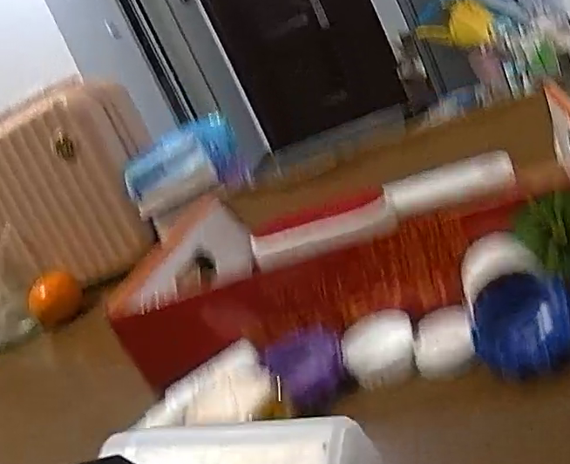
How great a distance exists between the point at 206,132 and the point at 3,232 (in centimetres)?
28.6

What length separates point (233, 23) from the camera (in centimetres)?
492.5

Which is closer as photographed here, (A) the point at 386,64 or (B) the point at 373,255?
(B) the point at 373,255

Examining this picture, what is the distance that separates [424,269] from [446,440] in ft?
0.360

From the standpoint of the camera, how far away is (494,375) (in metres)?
0.306

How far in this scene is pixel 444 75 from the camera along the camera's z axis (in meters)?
3.172

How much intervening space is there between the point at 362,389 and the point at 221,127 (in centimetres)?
49.9

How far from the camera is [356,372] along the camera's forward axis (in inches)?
13.70

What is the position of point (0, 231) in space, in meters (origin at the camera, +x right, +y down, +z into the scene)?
(-0.356, -0.009, 0.761)

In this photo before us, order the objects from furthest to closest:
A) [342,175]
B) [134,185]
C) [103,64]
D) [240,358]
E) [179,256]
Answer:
1. [103,64]
2. [134,185]
3. [342,175]
4. [179,256]
5. [240,358]

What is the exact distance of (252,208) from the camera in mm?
621

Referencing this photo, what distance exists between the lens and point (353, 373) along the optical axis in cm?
35.0

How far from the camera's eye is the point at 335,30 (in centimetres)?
482.4

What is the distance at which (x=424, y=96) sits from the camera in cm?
426.1

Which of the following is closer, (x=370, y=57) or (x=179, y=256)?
(x=179, y=256)

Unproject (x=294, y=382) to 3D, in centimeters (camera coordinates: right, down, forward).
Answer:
(0.5, 8.2, 34.7)

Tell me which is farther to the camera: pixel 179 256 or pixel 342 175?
pixel 342 175

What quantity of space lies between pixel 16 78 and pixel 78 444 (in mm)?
2929

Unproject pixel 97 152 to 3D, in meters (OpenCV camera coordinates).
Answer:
(-0.213, -0.095, 0.717)

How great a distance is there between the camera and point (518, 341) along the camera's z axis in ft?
0.963

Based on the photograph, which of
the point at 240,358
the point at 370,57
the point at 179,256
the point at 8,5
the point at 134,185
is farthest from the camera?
the point at 370,57

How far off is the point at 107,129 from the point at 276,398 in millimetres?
506

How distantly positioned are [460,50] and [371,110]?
2022 mm
